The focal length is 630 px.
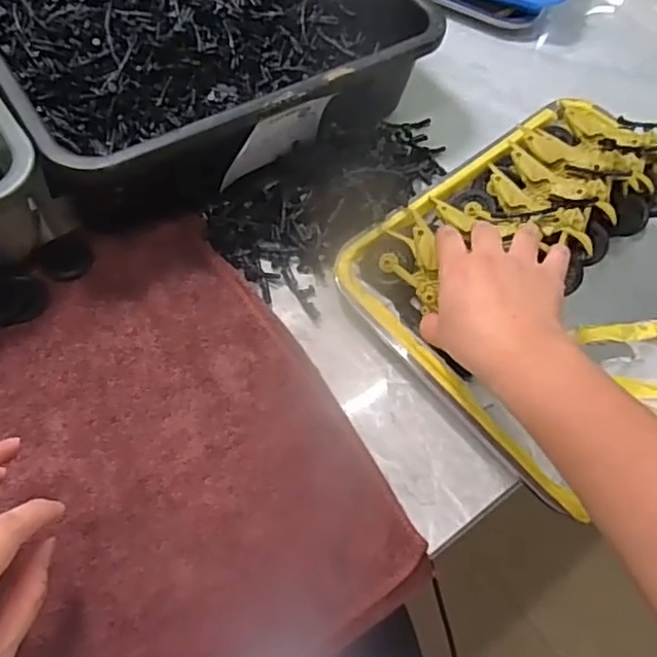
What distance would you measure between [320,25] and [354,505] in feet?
1.456

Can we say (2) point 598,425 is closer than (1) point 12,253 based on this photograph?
Yes

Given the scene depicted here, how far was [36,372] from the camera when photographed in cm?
42.7

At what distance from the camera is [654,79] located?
27.42 inches

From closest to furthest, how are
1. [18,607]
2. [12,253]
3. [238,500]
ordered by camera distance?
1. [18,607]
2. [238,500]
3. [12,253]

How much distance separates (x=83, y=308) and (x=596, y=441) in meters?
0.349

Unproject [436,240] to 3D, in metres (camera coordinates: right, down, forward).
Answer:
(0.079, -0.066, 0.477)

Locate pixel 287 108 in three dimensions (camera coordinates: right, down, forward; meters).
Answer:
(-0.031, -0.168, 0.470)

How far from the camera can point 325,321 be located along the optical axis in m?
0.495

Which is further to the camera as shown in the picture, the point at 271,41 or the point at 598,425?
the point at 271,41

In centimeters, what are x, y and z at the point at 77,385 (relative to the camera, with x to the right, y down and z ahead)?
(-17.5, 4.0, 42.8)

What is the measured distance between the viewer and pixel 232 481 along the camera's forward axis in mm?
421

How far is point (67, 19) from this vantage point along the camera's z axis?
20.98 inches

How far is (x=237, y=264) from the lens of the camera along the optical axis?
494 mm

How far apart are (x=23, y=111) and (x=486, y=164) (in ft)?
1.234

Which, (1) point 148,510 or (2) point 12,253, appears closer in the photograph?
(1) point 148,510

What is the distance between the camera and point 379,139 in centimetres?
57.9

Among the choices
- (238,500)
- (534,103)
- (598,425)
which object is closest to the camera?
(598,425)

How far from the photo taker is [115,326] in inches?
17.87

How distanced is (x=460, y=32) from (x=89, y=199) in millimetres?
464

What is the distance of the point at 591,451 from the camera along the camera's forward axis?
1.199 ft

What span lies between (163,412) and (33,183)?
21.4 cm

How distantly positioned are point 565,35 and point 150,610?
0.702m
